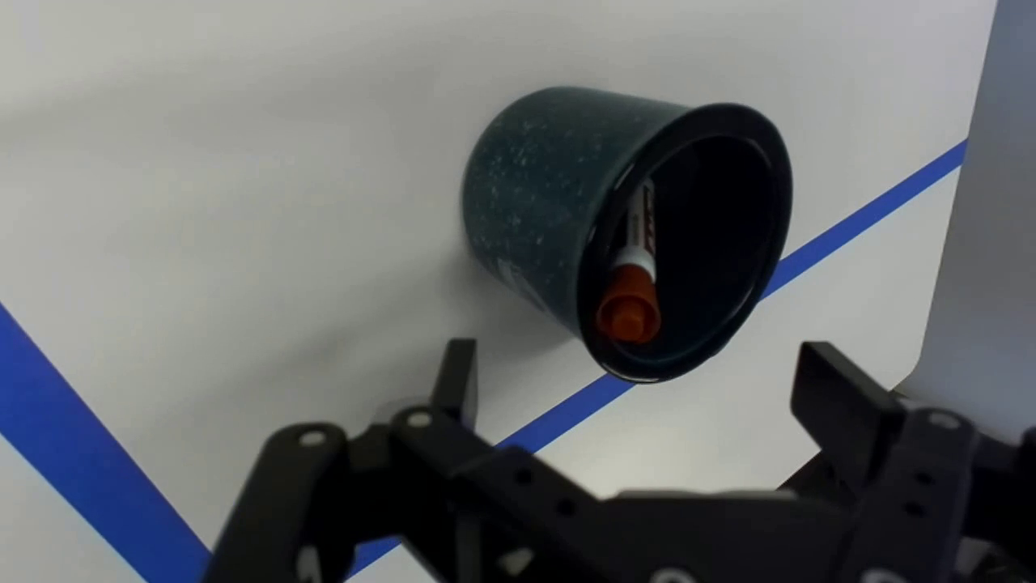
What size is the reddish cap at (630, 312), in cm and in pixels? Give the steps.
True size: about 2.4 cm
Opposite edges: (620, 341), (646, 271)
Size in pixels = sqrt((646 - 620)^2 + (341 - 271)^2) = 75 px
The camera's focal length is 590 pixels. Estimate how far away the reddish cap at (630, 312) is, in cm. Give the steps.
Depth = focal length * true size / size in pixels = 590 * 2.4 / 75 = 18.9 cm
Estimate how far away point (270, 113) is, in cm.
19.9
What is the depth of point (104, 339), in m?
0.198
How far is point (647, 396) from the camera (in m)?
0.369
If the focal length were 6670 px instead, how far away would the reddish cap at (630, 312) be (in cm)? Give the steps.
Depth = focal length * true size / size in pixels = 6670 * 2.4 / 75 = 213.4 cm
